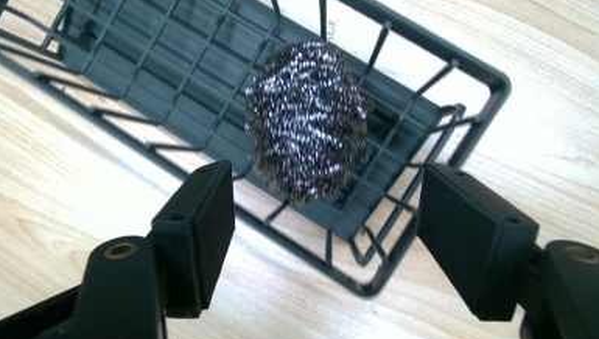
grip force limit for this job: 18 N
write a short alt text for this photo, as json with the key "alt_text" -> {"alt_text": "a shiny metallic scrubber in a dark wire basket, with black gripper fingers on either side"}
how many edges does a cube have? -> a cube has 12 edges.
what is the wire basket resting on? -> the basket is resting on a light wood-grain surface.
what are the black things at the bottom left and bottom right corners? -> gripper fingers
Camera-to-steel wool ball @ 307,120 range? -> 133 mm
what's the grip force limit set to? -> 18 N
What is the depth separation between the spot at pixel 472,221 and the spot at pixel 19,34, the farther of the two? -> 164 mm
